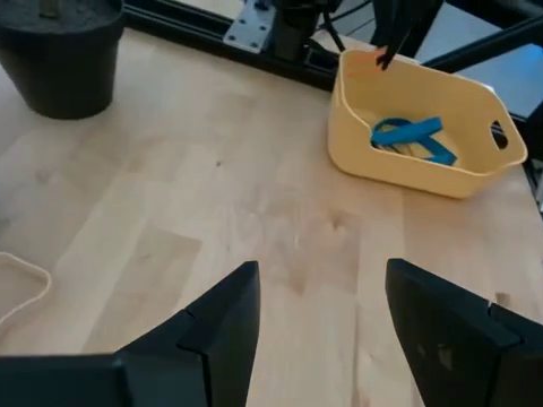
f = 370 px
### Does the yellow bin fit in 9 centimetres of space side to side?
no

### Estimate, in the real 3D scene, the distance from the dark pot near (59,63) to the yellow bin near (411,92). Use centimeters.
37.6 centimetres

